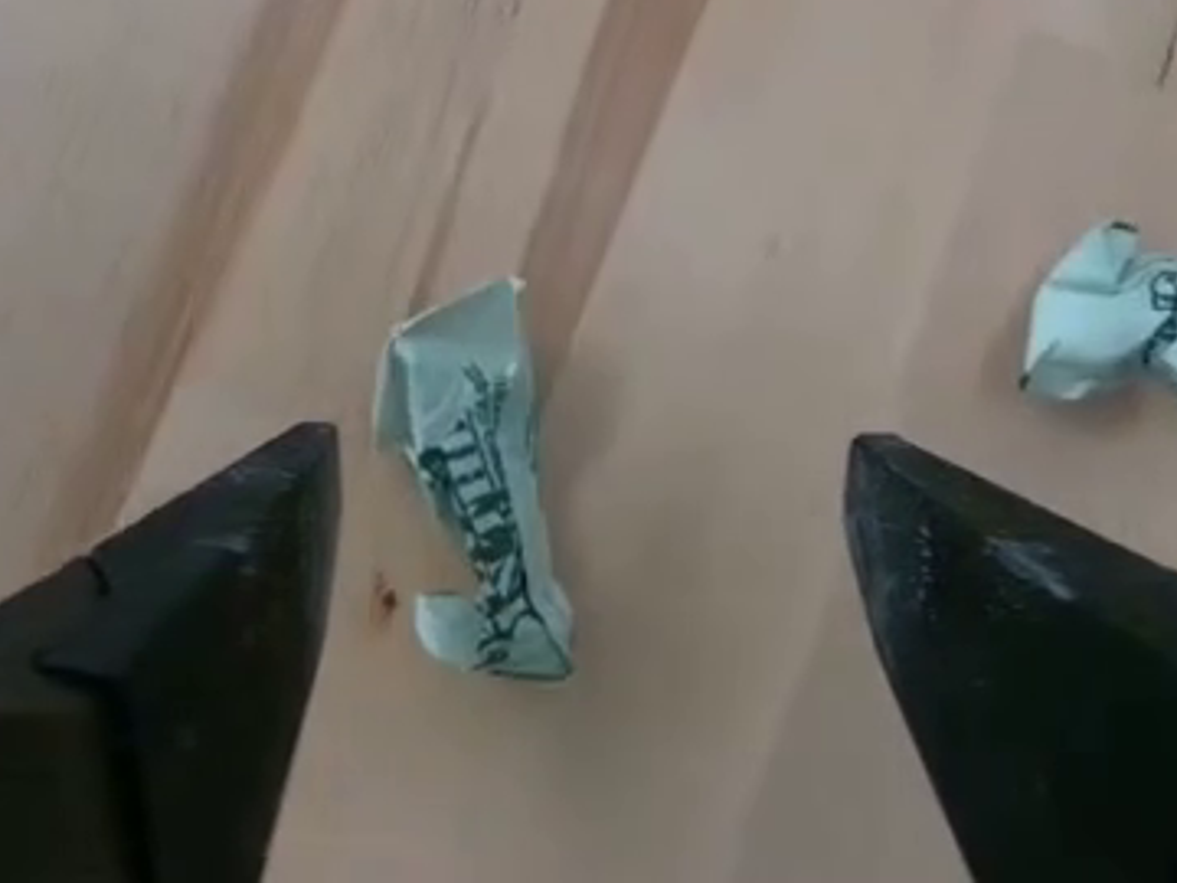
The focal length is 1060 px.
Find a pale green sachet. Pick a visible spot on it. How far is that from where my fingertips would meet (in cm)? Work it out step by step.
Where the fingertips would meet: at (612, 489), depth ≈ 11.0 cm
Pale green sachet: at (459, 371), depth ≈ 12.7 cm
Forward = object depth - fingertip depth = 12.7 - 11.0 = 1.7 cm
Right of the fingertips ≈ -1.7 cm
Down from the fingertips ≈ -1.1 cm
Total distance = √(forward² + right² + down²) = √(1.7² + (-1.7)² + (-1.1)²) = 2.6 cm
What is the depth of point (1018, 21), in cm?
15.1
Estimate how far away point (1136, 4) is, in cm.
15.4
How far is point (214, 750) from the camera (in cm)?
7.3
